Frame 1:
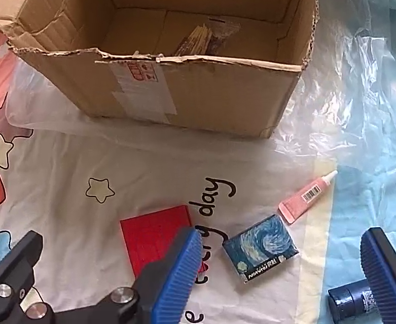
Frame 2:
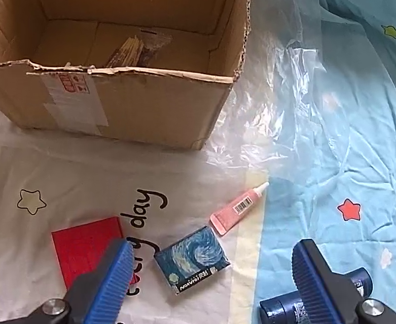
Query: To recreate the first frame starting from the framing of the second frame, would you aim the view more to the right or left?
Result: left
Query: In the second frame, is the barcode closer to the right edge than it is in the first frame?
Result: no
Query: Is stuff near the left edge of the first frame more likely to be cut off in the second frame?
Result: yes
